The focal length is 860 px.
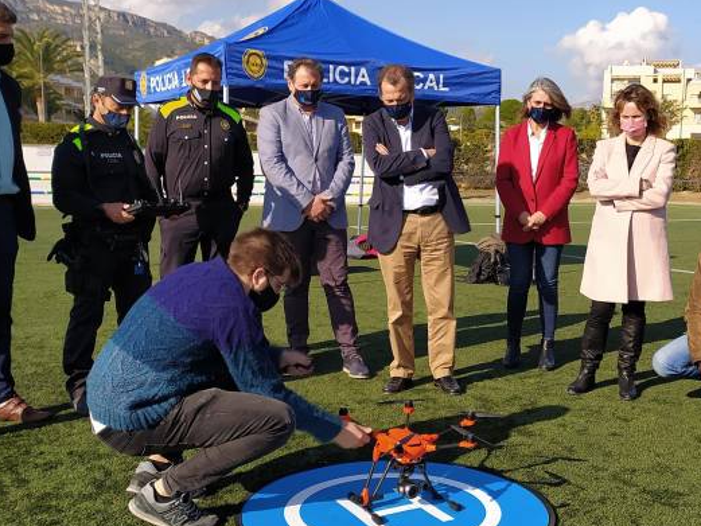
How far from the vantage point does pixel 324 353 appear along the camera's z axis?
682 centimetres

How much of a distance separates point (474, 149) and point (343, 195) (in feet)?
125

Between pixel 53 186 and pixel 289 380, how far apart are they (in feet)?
6.48

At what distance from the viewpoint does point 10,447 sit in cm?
456

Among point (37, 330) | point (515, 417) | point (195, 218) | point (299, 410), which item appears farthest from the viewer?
point (37, 330)

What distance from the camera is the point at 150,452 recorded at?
3.75 m

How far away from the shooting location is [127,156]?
17.8 ft

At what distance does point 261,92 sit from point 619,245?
7.37 meters

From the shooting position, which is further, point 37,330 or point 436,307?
point 37,330

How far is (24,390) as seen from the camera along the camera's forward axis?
18.7 ft

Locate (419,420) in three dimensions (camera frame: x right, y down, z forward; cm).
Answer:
(40, 92, 501)

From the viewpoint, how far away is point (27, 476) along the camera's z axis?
4118 mm

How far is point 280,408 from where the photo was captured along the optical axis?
3.40 meters

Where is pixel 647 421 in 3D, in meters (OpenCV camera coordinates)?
(1.74, 0.93, 4.93)

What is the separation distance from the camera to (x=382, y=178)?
5.67m

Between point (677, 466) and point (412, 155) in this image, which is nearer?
point (677, 466)

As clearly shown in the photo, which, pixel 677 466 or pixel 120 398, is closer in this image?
pixel 120 398

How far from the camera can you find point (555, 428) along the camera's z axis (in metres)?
4.78

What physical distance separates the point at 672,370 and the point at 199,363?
3212mm

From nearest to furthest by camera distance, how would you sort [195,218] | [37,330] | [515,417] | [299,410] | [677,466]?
[299,410] → [677,466] → [515,417] → [195,218] → [37,330]

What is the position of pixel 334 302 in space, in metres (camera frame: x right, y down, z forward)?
(-0.11, 0.28, 6.18)

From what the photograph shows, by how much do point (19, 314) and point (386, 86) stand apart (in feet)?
15.2

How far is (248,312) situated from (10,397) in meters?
2.47
